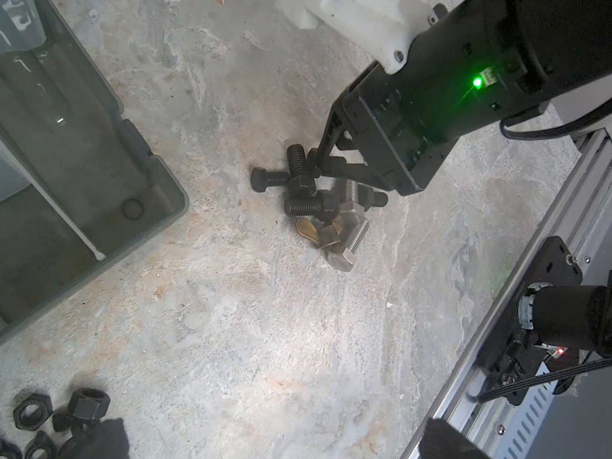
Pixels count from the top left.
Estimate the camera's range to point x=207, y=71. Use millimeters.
267 mm
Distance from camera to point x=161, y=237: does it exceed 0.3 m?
nope
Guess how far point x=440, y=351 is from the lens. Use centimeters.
33.9 cm
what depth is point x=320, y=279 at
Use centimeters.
28.8 cm
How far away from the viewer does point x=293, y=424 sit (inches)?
10.0 in
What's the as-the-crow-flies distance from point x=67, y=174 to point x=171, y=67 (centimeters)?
11.4 cm
